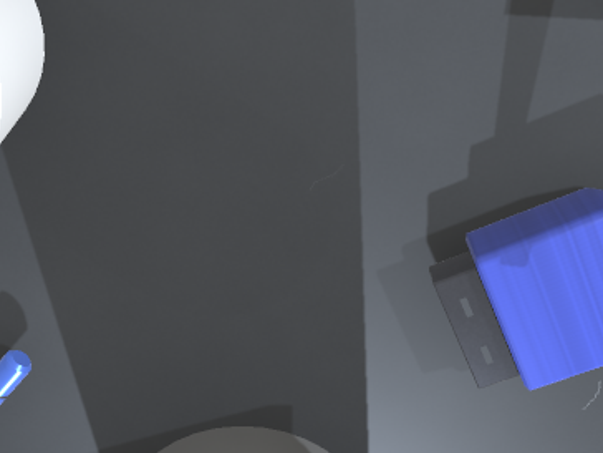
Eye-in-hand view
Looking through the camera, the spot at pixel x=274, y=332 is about 20.2 centimetres away.
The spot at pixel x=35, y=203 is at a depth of 18.8 centimetres.
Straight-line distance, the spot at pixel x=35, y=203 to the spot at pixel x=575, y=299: 10.8 centimetres.
